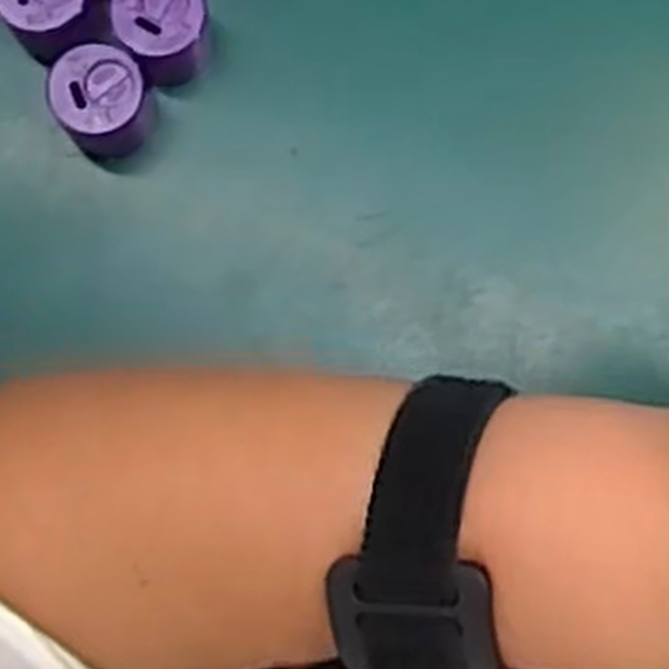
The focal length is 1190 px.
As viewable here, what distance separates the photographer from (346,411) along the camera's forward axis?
270mm

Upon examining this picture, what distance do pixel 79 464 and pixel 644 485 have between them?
12.3 centimetres

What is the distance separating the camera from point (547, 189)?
0.39 m

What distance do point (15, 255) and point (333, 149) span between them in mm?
106

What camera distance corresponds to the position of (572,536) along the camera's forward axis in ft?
0.77

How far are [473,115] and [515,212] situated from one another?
0.04 m

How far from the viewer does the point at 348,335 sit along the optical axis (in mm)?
376

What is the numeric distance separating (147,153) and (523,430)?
18.9cm

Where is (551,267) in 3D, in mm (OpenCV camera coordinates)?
(70, -22, 382)

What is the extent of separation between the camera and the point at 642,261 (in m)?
0.38

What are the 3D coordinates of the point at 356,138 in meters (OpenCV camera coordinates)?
(0.007, -0.065, 0.390)

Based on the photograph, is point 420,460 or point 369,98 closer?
point 420,460

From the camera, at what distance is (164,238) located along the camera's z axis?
0.38m

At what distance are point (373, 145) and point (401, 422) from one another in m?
0.15

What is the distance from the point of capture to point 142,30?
35.5 centimetres

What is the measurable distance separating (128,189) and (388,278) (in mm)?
89

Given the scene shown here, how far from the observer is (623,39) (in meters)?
0.41

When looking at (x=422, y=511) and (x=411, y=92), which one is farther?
(x=411, y=92)

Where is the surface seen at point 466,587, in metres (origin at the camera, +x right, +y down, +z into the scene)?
(0.027, 0.051, 0.246)

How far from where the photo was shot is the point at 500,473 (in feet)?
0.81

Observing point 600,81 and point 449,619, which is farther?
point 600,81
